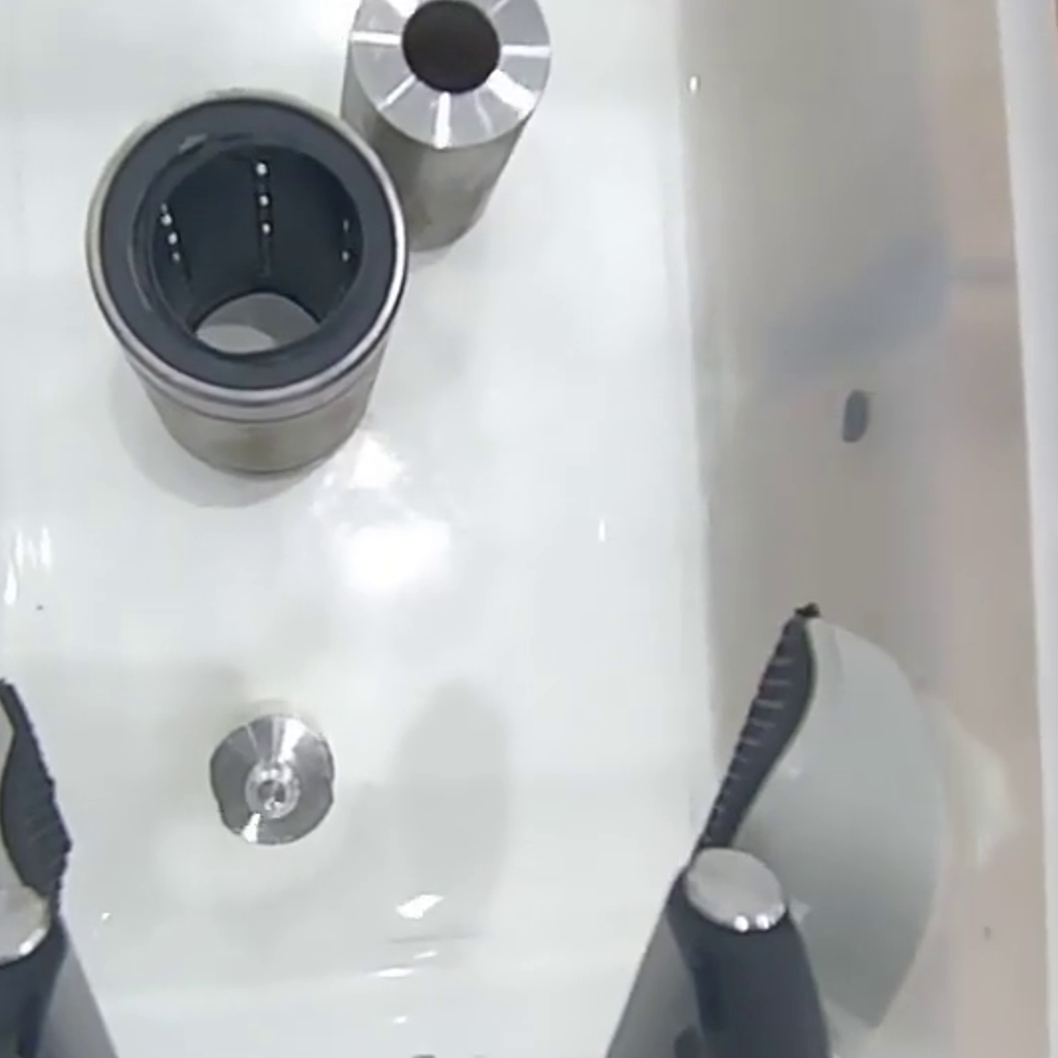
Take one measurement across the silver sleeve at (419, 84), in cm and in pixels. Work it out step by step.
Physical size ≈ 3.5 cm
Edges: (346, 48), (518, 134)
Size in pixels = sqrt((518 - 346)^2 + (134 - 48)^2) = 192 px
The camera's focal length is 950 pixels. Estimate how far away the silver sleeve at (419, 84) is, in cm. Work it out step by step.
Distance from the camera = focal length * physical size / size in pixels = 950 * 3.5 / 192 = 17.3 cm
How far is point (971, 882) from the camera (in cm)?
16.0
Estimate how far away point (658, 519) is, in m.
0.233
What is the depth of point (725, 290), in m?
0.224
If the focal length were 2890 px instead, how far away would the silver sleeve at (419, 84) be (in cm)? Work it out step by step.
Distance from the camera = focal length * physical size / size in pixels = 2890 * 3.5 / 192 = 52.7 cm
